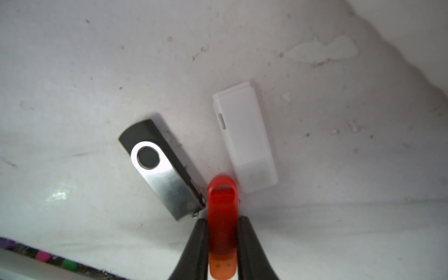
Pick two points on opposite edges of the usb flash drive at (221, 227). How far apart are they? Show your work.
Actual size ≈ 1.6 cm
Edges: (208, 227), (237, 227)
Size in the image = 237 - 208 = 29 px
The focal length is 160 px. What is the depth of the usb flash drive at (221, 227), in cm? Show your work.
Depth = focal length * actual size / size in the image = 160 * 1.6 / 29 = 8.8 cm
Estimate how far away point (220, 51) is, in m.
0.074
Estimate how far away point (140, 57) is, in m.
0.075
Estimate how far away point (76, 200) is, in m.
0.092
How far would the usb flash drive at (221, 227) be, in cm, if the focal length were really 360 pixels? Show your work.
Depth = focal length * actual size / size in the image = 360 * 1.6 / 29 = 19.9 cm
